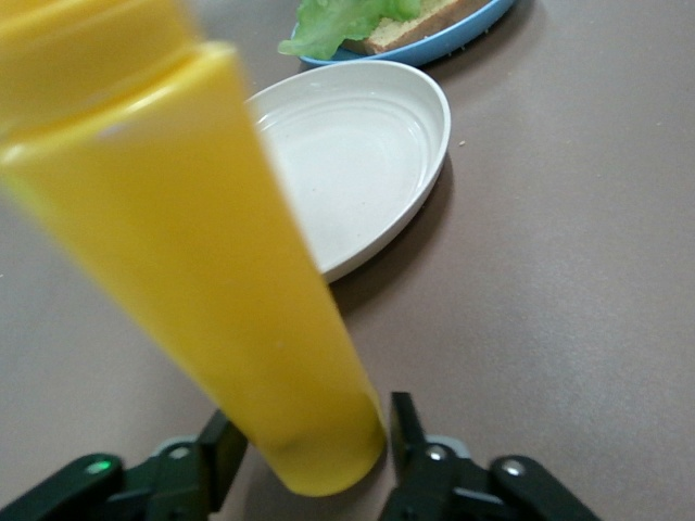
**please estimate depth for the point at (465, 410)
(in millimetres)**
148 millimetres

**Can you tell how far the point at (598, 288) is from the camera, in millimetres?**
157 millimetres

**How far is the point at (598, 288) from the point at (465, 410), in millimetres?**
69 millimetres

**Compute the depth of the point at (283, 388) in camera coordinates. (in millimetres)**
104 millimetres

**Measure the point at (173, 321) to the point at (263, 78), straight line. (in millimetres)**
357 millimetres

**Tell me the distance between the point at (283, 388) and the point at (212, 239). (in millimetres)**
45 millimetres

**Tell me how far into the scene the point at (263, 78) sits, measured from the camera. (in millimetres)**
390 millimetres

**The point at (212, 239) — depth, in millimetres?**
78 millimetres

